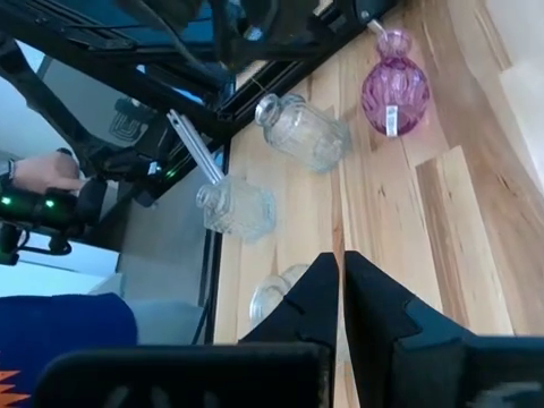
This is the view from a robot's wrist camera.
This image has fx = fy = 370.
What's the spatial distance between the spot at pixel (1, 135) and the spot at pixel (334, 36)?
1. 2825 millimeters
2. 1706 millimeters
1
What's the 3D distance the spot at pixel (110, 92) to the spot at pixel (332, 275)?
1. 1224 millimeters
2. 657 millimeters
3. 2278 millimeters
3
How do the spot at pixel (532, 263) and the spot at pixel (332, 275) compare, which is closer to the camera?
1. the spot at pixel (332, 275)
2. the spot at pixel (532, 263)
1
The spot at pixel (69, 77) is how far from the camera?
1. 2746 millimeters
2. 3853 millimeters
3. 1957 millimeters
3
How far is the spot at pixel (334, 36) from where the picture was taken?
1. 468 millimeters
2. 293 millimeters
1
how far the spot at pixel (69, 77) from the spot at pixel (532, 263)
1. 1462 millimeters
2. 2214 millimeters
2
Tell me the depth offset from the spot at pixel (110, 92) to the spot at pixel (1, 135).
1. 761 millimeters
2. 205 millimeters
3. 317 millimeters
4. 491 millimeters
4
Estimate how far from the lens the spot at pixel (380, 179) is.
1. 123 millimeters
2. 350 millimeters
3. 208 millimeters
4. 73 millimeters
2
